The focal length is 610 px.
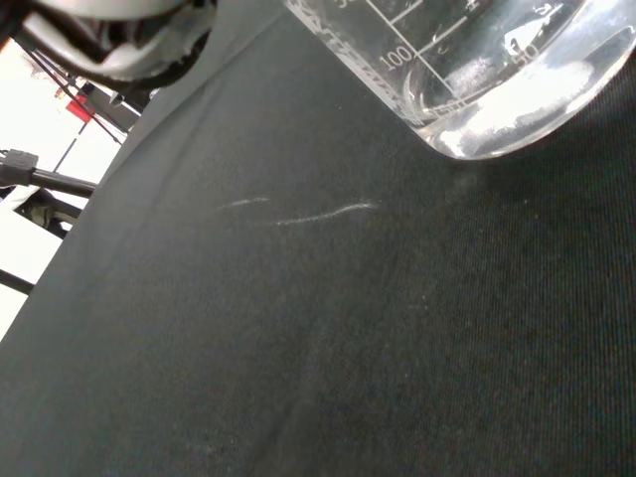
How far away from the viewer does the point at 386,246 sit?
0.548 feet

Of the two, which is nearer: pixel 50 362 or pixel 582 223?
pixel 582 223

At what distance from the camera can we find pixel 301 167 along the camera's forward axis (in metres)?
0.25

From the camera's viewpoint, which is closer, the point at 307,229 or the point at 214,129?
the point at 307,229

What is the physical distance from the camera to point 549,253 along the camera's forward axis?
0.12m

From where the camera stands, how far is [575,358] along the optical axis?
104 millimetres

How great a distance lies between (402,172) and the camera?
0.18m

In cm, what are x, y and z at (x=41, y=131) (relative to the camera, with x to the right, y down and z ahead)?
(-217.1, -84.1, 476.6)

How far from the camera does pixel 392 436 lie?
0.411 ft

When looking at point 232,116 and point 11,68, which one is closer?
point 232,116

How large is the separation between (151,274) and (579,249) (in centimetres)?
24.6

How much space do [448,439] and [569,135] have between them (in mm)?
72

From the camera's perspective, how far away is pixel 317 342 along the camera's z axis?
0.17m

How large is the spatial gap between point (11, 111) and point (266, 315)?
507.9 centimetres

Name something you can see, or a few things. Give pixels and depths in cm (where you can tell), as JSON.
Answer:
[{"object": "black cloth", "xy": [328, 338], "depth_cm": 16.3}, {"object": "clear glass beaker", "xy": [477, 71]}]

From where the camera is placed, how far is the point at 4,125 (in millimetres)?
4623

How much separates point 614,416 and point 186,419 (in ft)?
0.46

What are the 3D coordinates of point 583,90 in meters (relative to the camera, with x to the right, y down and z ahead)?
(0.058, -0.033, 0.136)
